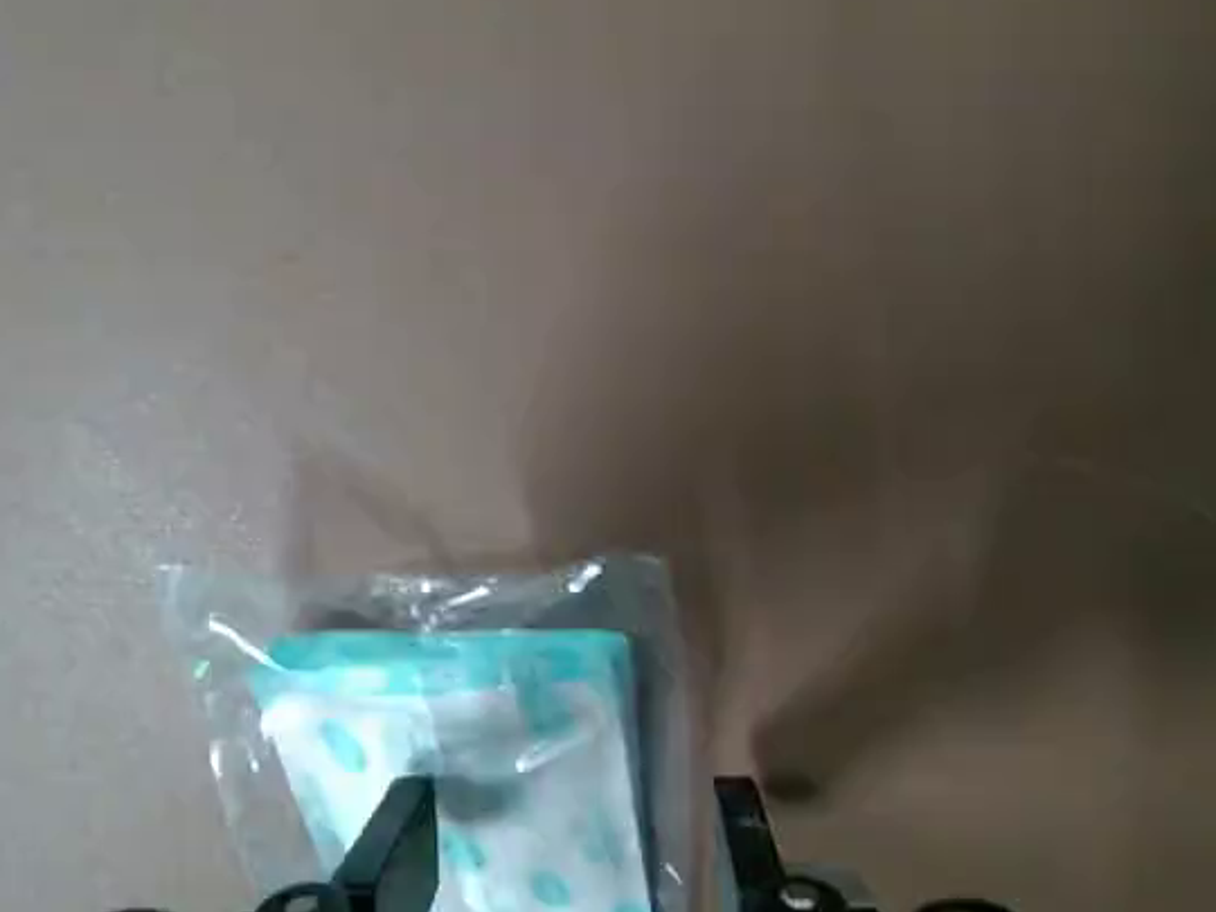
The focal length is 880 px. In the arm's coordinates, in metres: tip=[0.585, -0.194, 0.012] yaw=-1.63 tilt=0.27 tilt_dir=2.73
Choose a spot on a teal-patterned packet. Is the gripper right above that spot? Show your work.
Teal-patterned packet: pixel (476, 807)
Where the gripper would land: (582, 796)
Offset right in the image ≈ -0.019 m
Offset up in the image ≈ -0.001 m
Image right, in the arm's axes = (cos(yaw), sin(yaw)) = (cos(-1.63), sin(-1.63)) = (-0.059, -0.998)
Image up, in the arm's axes = (-sin(yaw), cos(yaw)) = (0.998, -0.059)
Move = offset right × image right + offset up × image up = -0.019 × (-0.059, -0.998) + (-0.001) × (0.998, -0.059) = (0.000, 0.019) m
New position = tip + move = (0.585, -0.194) + (0.000, 0.019) = (0.585, -0.175) m
Distance to move = √(0.000² + 0.019²) = 0.019 m
Lined up (within 0.02 m)? 0.019 < 0.02, so yes
